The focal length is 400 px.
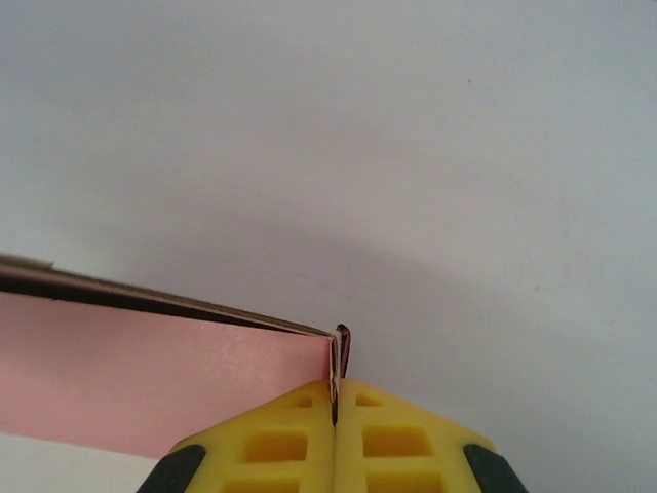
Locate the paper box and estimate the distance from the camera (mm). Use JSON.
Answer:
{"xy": [154, 390], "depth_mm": 106}

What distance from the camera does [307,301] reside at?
9.05 inches

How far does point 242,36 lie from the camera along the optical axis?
1.158ft

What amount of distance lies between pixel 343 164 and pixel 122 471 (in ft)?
0.708

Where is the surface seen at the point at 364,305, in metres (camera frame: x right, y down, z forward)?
(0.020, 0.034, 0.228)

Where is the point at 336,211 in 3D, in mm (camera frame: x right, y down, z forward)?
(4, -23, 260)

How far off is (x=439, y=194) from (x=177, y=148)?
189 mm

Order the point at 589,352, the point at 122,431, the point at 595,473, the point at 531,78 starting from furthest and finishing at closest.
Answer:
the point at 531,78, the point at 589,352, the point at 595,473, the point at 122,431

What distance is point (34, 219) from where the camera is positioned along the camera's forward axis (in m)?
0.261

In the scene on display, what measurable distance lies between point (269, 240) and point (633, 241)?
225 mm

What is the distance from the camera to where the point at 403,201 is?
0.862 feet

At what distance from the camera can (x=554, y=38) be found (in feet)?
1.130

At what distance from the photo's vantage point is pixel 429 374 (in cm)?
20.9

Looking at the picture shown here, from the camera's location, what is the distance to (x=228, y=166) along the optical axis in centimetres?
28.0

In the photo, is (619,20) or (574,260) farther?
(619,20)

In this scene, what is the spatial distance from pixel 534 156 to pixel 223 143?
0.221 m

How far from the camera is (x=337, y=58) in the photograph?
1.101ft

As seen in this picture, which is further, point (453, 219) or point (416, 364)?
point (453, 219)
